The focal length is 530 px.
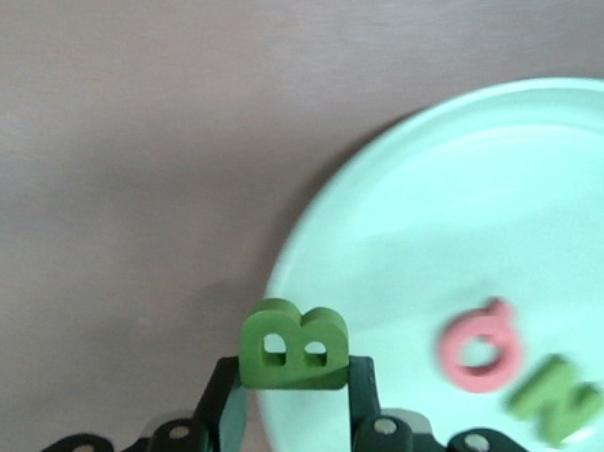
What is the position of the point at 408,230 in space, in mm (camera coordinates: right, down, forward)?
(40, 2, 197)

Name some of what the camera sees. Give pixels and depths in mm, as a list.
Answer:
- mint green plate [532,272]: 201 mm

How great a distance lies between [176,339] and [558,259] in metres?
0.151

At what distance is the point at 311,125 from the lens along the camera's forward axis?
0.190 metres

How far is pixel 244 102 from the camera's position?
0.188m

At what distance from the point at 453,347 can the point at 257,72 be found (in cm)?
12.8

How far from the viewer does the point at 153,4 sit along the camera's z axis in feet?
0.591

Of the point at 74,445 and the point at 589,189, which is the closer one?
the point at 74,445

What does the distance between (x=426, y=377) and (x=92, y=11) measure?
0.184m

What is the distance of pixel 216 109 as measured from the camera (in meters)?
0.189

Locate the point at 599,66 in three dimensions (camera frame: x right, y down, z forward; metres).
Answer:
(0.109, -0.059, 0.184)

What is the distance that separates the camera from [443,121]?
175 millimetres

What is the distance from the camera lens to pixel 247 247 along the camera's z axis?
7.94 inches

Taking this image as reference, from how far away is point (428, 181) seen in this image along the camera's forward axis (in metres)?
0.191

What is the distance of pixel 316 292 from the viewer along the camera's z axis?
0.653 ft

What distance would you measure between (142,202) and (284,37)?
0.260 ft

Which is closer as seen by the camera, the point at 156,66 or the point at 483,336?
the point at 156,66

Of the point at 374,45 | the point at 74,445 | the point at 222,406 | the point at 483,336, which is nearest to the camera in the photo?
the point at 74,445
